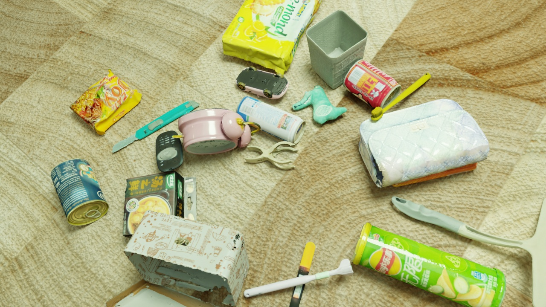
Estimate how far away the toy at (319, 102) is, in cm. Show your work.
Opposite edges: (305, 91), (336, 118)
Real span ≈ 8.2 cm
Span in the image = √((336 - 305)² + (118 - 91)²) = 41 px
Focal length ≈ 390 px
Depth = focal length × real span / span in the image = 390 × 8.2 / 41 = 78.0 cm
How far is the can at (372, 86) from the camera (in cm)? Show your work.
Opposite edges: (349, 70), (393, 100)
Real span ≈ 10.5 cm
Span in the image = √((393 - 349)² + (100 - 70)²) = 53 px
Depth = focal length × real span / span in the image = 390 × 10.5 / 53 = 77.3 cm
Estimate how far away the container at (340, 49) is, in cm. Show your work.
Opposite edges: (358, 24), (313, 70)
Real span ≈ 12.8 cm
Span in the image = √((358 - 313)² + (70 - 24)²) = 64 px
Depth = focal length × real span / span in the image = 390 × 12.8 / 64 = 78.0 cm
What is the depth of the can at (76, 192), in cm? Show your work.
Opposite edges: (65, 161), (91, 222)
Real span ≈ 13.0 cm
Span in the image = √((91 - 65)² + (222 - 161)²) = 66 px
Depth = focal length × real span / span in the image = 390 × 13.0 / 66 = 76.8 cm
